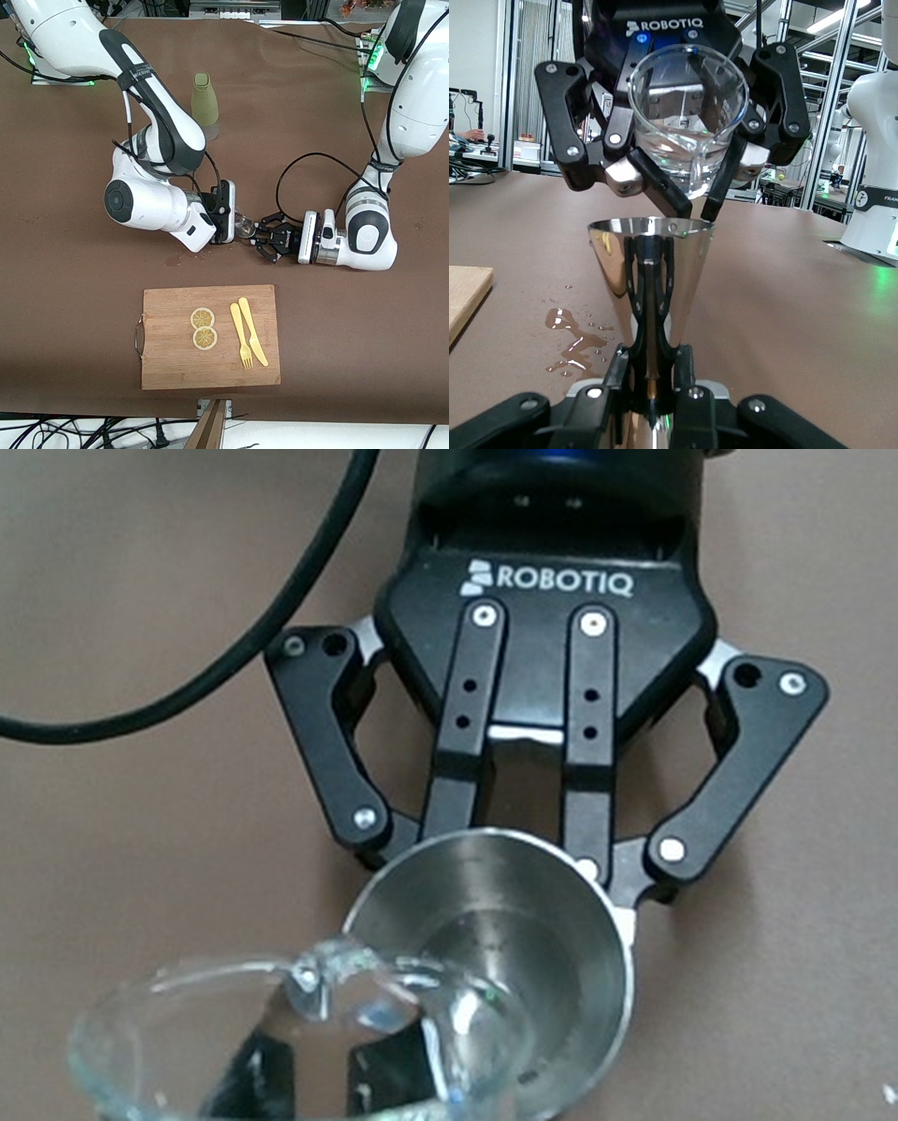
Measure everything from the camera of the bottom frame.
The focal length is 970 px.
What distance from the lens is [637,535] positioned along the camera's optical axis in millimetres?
219

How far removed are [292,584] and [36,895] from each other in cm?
18.7

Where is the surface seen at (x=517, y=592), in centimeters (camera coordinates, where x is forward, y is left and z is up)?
(21.8, -1.5, 4.4)

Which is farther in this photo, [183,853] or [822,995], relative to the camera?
[183,853]

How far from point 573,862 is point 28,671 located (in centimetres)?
29.9

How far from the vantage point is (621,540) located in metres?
0.219

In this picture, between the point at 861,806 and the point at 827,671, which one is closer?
the point at 861,806

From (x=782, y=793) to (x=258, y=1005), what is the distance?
206 millimetres

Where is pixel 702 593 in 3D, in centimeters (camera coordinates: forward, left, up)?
(21.3, -5.5, 4.2)

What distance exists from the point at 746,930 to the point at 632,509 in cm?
13.9

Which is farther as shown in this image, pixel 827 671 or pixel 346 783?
pixel 827 671

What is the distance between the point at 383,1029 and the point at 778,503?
278 millimetres

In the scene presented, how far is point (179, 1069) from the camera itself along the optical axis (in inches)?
5.37

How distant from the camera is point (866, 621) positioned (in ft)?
1.062

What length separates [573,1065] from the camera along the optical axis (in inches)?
7.18

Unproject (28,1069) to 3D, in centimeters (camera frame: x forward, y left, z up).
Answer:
(32.2, 14.2, -9.6)

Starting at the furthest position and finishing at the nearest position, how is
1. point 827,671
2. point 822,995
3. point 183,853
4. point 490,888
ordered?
point 183,853 → point 827,671 → point 822,995 → point 490,888

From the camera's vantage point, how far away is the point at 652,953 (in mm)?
295

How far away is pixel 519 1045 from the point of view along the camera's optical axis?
17.6 cm

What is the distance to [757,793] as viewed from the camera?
0.667 feet

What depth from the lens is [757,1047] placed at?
278 mm

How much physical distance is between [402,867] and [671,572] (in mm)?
90

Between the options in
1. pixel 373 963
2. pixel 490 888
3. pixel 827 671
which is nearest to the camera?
pixel 373 963
